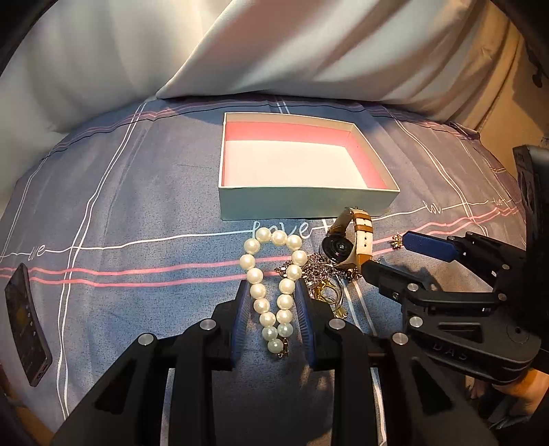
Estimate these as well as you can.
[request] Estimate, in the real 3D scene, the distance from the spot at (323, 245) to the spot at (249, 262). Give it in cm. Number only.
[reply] 10.5
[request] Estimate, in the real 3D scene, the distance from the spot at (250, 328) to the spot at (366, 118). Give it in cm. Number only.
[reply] 45.8
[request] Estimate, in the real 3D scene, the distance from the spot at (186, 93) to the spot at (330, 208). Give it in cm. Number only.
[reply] 37.0
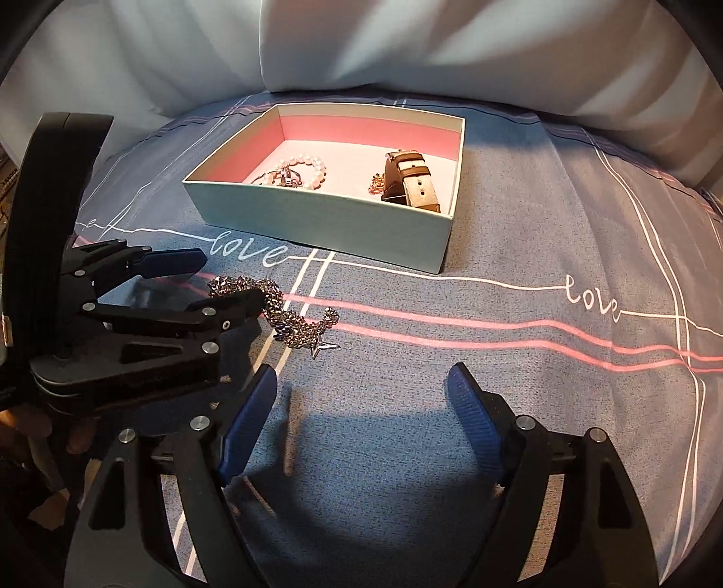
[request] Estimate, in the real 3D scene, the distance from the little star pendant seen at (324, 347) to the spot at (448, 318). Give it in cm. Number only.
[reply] 7.0
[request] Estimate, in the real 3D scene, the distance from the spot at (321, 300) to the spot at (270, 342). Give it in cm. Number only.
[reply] 4.0
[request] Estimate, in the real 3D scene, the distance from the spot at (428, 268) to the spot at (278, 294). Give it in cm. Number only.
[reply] 9.6
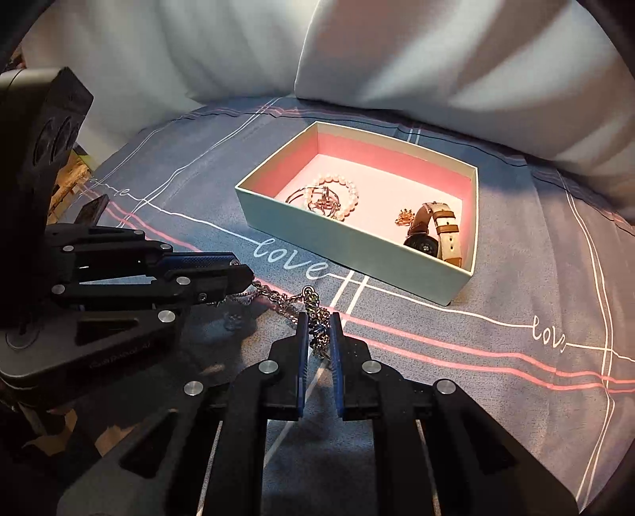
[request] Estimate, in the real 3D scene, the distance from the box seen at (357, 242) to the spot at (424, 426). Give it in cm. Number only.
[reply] 13.0
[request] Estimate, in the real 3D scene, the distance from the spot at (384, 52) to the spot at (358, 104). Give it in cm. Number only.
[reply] 13.6
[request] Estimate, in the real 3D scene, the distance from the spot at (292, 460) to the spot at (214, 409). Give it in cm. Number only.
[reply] 9.3
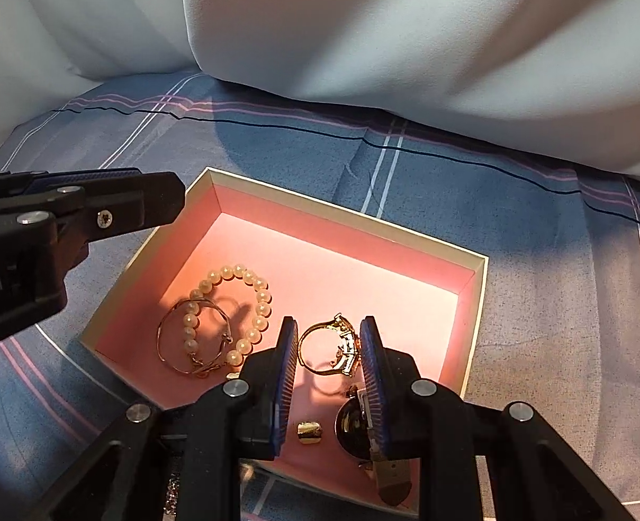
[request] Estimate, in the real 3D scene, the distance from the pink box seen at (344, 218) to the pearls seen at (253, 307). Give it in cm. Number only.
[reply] 8.4
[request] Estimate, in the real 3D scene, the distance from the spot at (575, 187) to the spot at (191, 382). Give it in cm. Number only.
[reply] 37.5
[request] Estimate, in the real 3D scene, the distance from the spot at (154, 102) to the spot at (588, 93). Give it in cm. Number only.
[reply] 49.0
